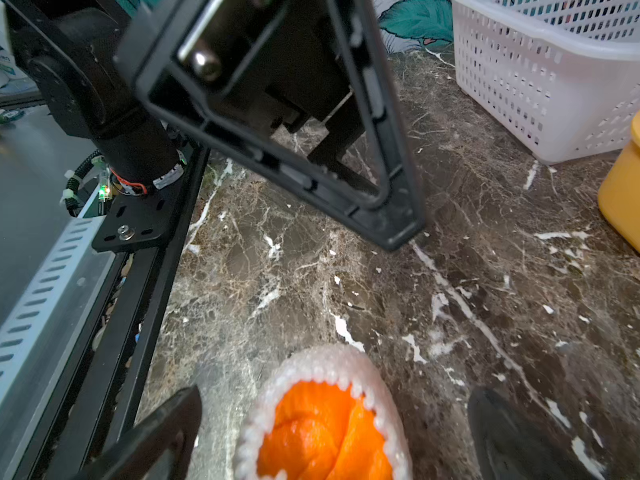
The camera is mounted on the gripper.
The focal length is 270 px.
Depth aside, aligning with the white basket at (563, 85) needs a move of 18 cm right and 10 cm up.
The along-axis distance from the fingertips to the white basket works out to 18 cm.
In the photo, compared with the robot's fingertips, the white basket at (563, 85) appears higher.
